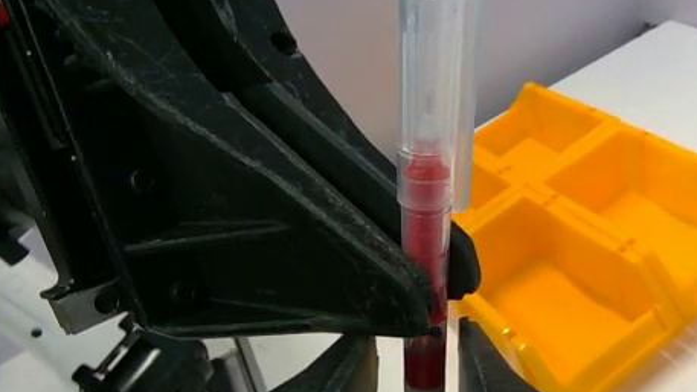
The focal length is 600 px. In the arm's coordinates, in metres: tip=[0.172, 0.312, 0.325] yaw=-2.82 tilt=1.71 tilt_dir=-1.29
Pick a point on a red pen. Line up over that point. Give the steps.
Red pen: at (441, 11)
Going straight down, the gripper lands at: (415, 334)
Gap right in the picture ~ 0.028 m
Gap up in the picture ~ 0.009 m
Picture right, in the arm's axes = (cos(yaw), sin(yaw)) = (cos(-2.82), sin(-2.82)) = (-0.949, -0.316)
Picture up, in the arm's axes = (-sin(yaw), cos(yaw)) = (0.316, -0.949)
Move = gap right * picture right + gap up * picture up = 0.028 * (-0.949, -0.316) + 0.009 * (0.316, -0.949) = (-0.024, -0.017) m
Goal = tip + move = (0.172, 0.312) + (-0.024, -0.017) = (0.148, 0.295) m
Distance to move = sqrt((-0.024)**2 + (-0.017)**2) = 0.029 m
Lined up already (within 0.02 m)? 0.029 >= 0.02, so no
